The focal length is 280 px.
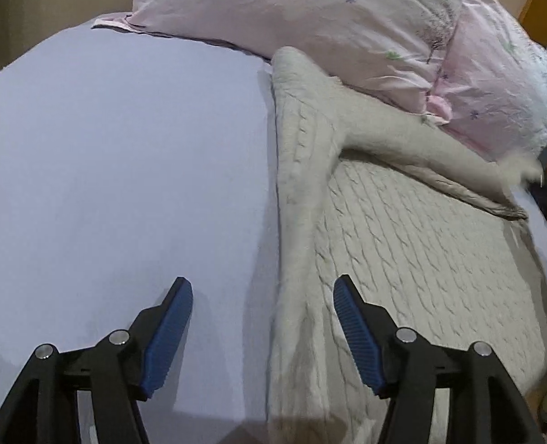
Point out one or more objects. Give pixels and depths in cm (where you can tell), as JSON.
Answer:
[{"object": "lavender bed sheet", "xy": [85, 171], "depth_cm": 14.7}, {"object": "beige cable-knit sweater", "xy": [414, 234]}]

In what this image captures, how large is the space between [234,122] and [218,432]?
8.54 inches

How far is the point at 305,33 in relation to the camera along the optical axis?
31.7cm

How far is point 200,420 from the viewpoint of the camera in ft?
0.311

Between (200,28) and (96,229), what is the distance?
1.062 feet

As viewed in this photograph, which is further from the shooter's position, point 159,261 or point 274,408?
point 159,261

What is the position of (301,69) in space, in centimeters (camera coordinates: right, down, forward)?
(3.0, -15.5, 25.2)

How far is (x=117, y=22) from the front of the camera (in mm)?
300

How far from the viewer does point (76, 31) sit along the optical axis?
0.901ft

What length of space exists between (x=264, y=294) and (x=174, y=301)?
0.057 m

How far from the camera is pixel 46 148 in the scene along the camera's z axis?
0.475 ft

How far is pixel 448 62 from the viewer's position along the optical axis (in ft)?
1.342

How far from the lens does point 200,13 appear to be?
0.289 meters

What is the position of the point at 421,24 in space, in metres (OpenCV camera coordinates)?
(0.254, -0.325, 0.326)

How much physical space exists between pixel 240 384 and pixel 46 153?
0.628 ft

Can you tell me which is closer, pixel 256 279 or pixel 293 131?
pixel 256 279

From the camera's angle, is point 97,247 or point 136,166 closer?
point 97,247

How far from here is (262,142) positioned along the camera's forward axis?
21.5cm
